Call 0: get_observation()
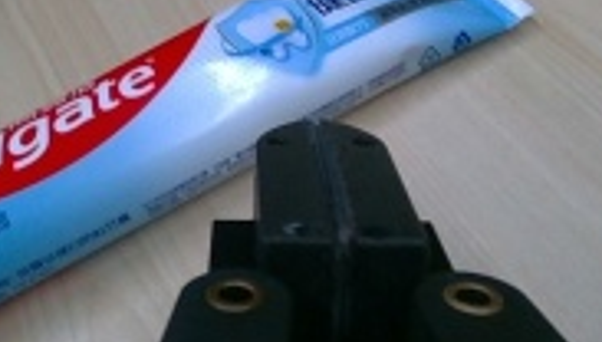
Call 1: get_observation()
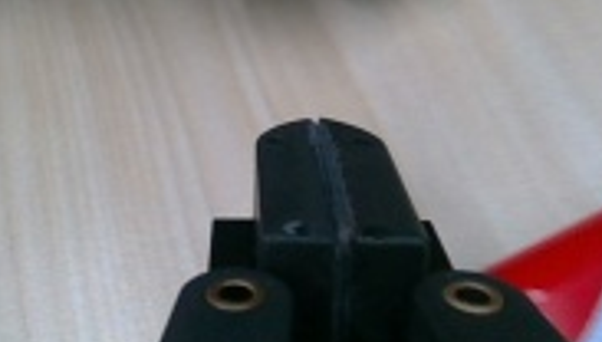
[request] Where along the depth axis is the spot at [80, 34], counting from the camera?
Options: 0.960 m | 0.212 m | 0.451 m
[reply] 0.212 m
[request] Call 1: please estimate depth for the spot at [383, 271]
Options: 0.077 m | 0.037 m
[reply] 0.077 m
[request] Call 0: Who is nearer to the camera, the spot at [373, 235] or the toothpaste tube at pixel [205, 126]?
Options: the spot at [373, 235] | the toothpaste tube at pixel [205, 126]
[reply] the spot at [373, 235]
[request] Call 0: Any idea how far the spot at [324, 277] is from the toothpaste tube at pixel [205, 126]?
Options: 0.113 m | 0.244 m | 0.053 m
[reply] 0.113 m
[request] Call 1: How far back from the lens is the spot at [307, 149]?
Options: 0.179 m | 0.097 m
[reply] 0.097 m
